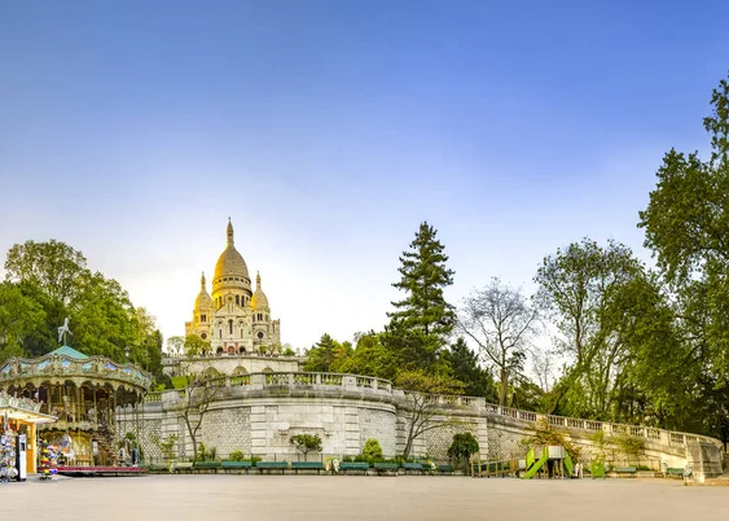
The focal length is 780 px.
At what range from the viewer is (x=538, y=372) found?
6151 centimetres

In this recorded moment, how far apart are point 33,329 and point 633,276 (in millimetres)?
44088

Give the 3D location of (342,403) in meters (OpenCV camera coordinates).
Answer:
(-1.20, 7.81, 42.41)

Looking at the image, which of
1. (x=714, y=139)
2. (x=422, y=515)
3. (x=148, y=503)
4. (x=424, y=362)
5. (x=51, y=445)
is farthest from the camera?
(x=424, y=362)

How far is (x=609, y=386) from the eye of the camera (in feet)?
170

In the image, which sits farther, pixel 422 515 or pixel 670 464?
pixel 670 464

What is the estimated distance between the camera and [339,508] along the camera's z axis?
15.1 metres

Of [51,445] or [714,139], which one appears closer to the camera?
[714,139]

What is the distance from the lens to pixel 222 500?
17341mm

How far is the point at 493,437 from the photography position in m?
49.0

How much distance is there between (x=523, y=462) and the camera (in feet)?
132

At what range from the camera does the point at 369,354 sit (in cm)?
7556

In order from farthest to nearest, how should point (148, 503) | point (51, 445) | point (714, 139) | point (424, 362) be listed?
1. point (424, 362)
2. point (51, 445)
3. point (714, 139)
4. point (148, 503)

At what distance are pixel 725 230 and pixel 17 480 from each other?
29733 mm

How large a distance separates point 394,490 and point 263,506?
26.4 feet

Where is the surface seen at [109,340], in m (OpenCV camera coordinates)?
(-21.28, 6.64, 64.67)

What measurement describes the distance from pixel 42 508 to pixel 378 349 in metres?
56.6

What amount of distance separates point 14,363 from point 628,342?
31.8 m

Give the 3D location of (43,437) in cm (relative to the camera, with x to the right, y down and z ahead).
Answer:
(-1807, 995, 4364)

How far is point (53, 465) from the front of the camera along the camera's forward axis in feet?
118

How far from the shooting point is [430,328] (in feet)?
221

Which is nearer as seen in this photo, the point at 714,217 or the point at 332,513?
the point at 332,513

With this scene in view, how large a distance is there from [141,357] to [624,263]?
42961 millimetres
